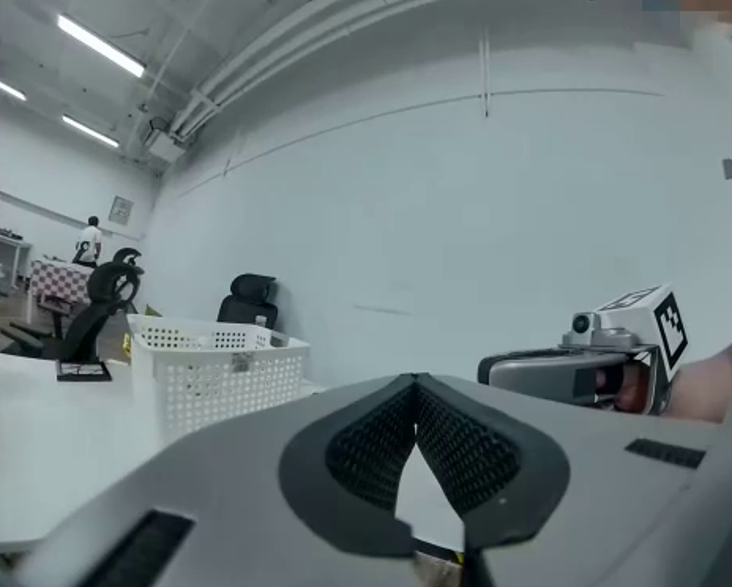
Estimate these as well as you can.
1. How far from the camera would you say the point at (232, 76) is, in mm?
roughly 1705 millimetres
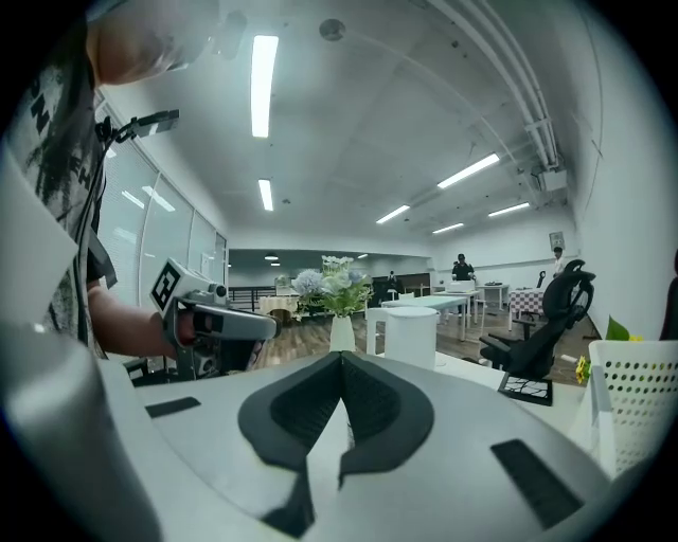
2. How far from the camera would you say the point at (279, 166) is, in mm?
roughly 3123 millimetres
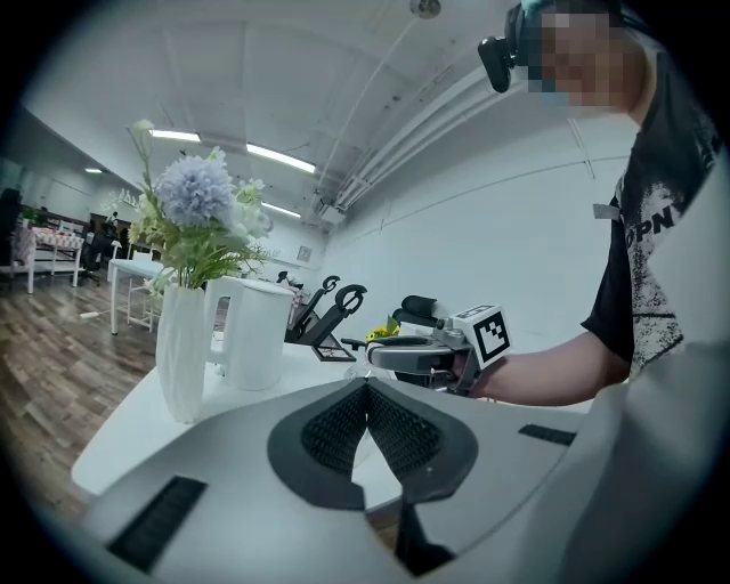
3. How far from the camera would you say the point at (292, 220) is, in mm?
roughly 5663 millimetres
